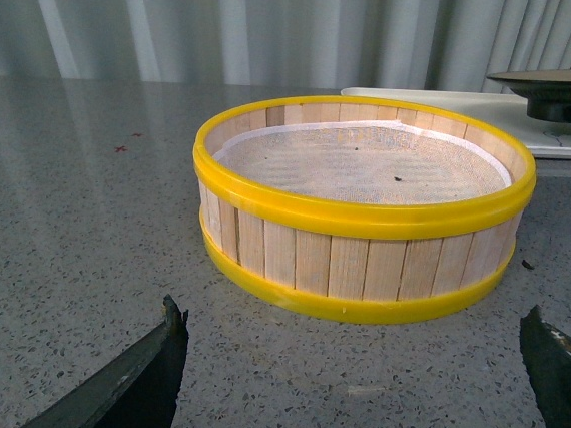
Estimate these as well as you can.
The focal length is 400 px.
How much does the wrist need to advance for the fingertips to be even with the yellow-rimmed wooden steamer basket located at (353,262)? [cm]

About 8.3 cm

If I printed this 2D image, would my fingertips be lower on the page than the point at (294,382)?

No

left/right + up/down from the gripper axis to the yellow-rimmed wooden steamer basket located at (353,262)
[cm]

1.0 cm right and 3.2 cm down

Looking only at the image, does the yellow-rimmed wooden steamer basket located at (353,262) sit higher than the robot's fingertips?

Yes

